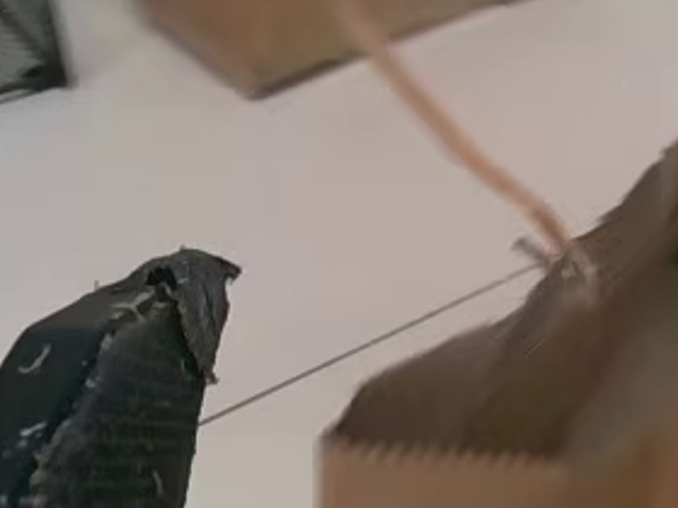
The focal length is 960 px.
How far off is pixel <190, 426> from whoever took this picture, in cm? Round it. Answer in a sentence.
Looking through the camera, pixel <190, 426> is about 10 cm away.
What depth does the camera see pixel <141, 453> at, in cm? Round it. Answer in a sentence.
Pixel <141, 453> has a depth from the camera of 8 cm.
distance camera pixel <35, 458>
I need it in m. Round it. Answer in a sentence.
From where the picture was taken, pixel <35, 458> is about 0.07 m away.
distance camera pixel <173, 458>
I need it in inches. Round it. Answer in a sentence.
The depth of pixel <173, 458> is 4 in.
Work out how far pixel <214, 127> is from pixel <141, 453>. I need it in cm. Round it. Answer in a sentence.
The direct distance between pixel <214, 127> and pixel <141, 453> works out to 35 cm.
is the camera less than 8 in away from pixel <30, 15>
no
